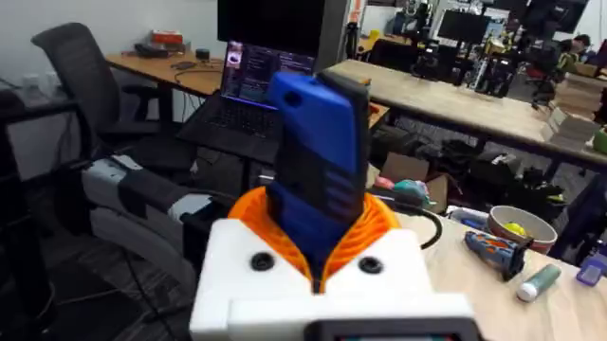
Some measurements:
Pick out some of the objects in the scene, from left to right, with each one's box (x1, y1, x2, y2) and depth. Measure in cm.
- black office chair: [31, 23, 195, 171], 151.4 cm
- red box: [151, 30, 183, 44], 207.0 cm
- black laptop: [178, 42, 315, 164], 111.2 cm
- black office chair: [369, 39, 419, 73], 375.5 cm
- cardboard box: [380, 153, 449, 213], 116.7 cm
- black monitor: [438, 10, 490, 44], 423.8 cm
- white bowl: [487, 206, 558, 254], 84.5 cm
- yellow ball: [505, 223, 526, 237], 83.2 cm
- green tube: [517, 264, 561, 302], 63.2 cm
- black office chair: [525, 41, 564, 105], 518.6 cm

